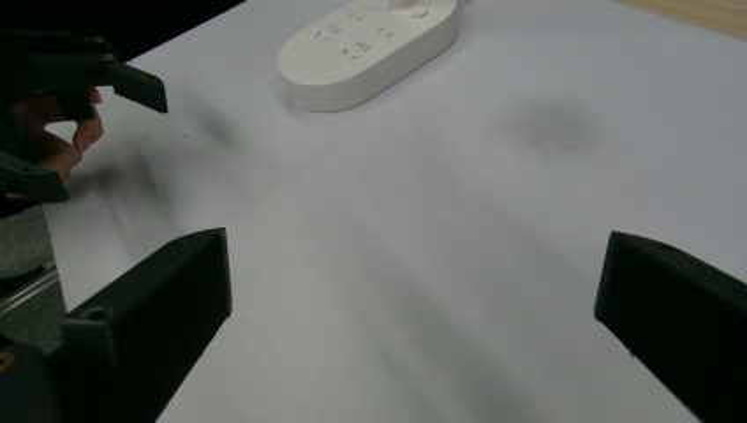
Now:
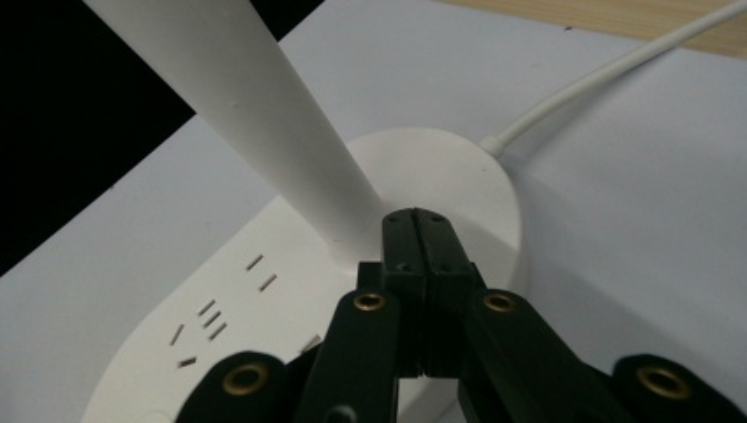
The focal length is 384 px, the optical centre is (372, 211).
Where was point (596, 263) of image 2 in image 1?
[480, 31]
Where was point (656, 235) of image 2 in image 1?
[501, 24]
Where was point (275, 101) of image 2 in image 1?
out of view
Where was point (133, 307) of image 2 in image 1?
[259, 57]
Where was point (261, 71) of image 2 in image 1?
out of view
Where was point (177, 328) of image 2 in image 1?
[316, 33]
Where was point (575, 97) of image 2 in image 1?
out of view
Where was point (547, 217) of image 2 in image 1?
[466, 21]
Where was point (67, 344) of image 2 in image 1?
[218, 72]
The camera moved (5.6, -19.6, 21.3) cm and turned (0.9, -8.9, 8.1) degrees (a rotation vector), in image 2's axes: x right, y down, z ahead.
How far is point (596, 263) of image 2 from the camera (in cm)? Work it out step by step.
Same point in image 1: (480, 31)
Lens distortion: small
Corrected for the turn = (480, 31) rotated by (-0.9, 8.9, -8.1) degrees = (518, 11)
Shift in y = 11 - 263 = -252 px
Pixels from centre = 11 - 211 = -200 px
Depth = (focal length × move down - pixels from centre × move ahead) / shift = (384 × (-19.6) - (-200) × 21.3) / (-252) = (-7526.4 - (-4260)) / (-252) = -3266.4 / (-252) = 13.0 cm
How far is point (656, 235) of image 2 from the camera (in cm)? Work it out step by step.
Same point in image 1: (501, 24)
Lens distortion: small
Corrected for the turn = (501, 24) rotated by (-0.9, 8.9, -8.1) degrees = (540, -1)
Shift in y = -1 - 235 = -236 px
Pixels from centre = -1 - 211 = -212 px
Depth = (focal length × move down - pixels from centre × move ahead) / shift = (384 × (-19.6) - (-212) × 21.3) / (-236) = (-7526.4 - (-4515.6)) / (-236) = -3010.8 / (-236) = 12.8 cm
